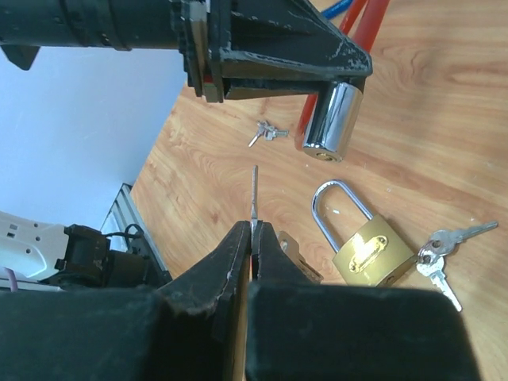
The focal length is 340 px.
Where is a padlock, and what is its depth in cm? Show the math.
Location: (374, 258)
Endpoints: (336, 252), (379, 214)
Span in pixels = √((379 - 336)² + (252 - 214)²) = 57 px
True span ≈ 4.7 cm
Depth = focal length · true span / span in pixels = 340 · 4.7 / 57 = 28.0 cm
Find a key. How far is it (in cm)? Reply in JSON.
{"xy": [430, 270], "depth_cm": 23.8}
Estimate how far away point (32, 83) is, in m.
0.63
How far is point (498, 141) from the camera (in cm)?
23.6
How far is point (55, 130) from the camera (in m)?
0.68
